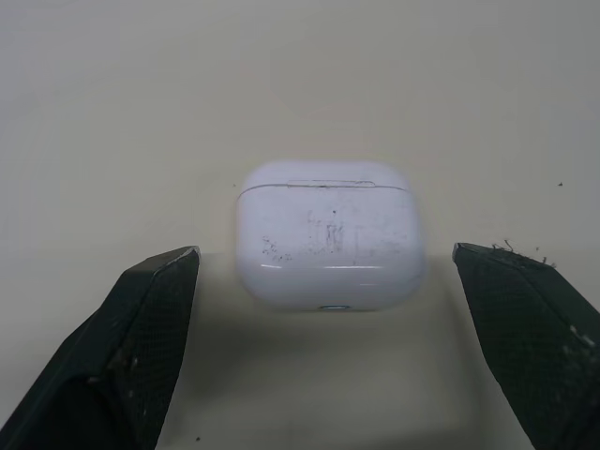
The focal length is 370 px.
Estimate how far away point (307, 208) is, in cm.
9.5
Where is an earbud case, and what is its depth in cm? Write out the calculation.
Pixel: (326, 234)
Opposite edges: (236, 234), (421, 237)
Span in the image = √((421 - 236)² + (237 - 234)²) = 185 px
Physical span ≈ 4.8 cm
Depth = focal length · physical span / span in the image = 370 · 4.8 / 185 = 9.6 cm
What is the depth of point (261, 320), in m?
0.100
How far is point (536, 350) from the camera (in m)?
0.068
